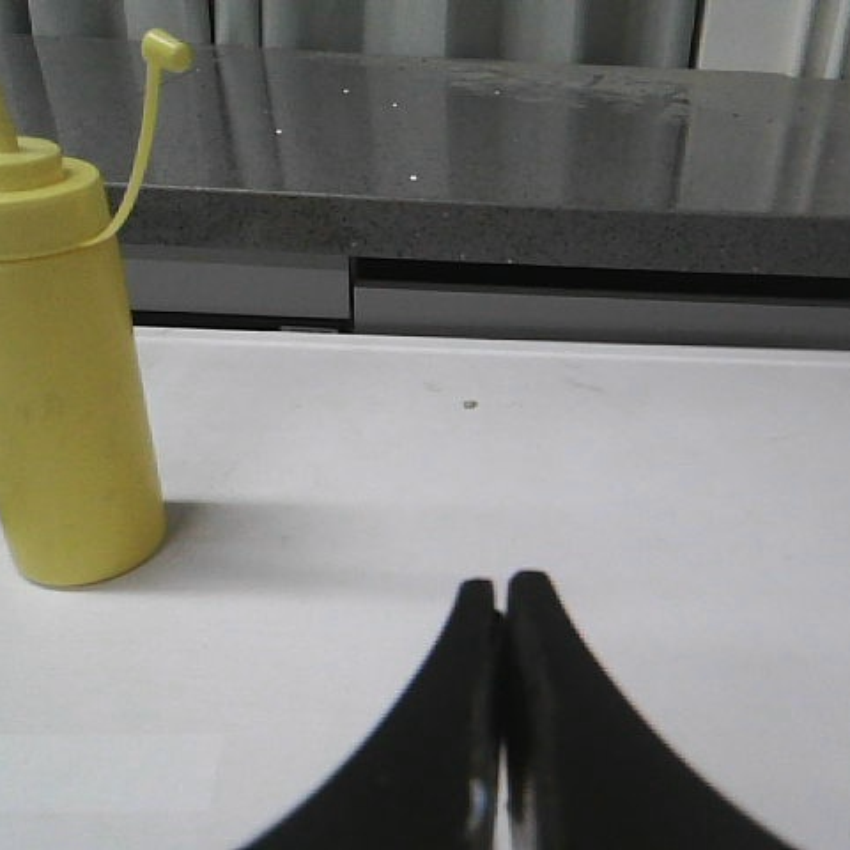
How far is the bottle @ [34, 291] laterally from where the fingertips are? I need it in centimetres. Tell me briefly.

Close to 16.1 centimetres to the left.

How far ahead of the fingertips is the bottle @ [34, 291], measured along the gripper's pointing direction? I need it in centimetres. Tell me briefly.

19.0 centimetres along the approach axis.

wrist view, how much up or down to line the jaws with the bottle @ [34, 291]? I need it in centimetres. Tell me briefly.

Move 0.3 centimetres up.

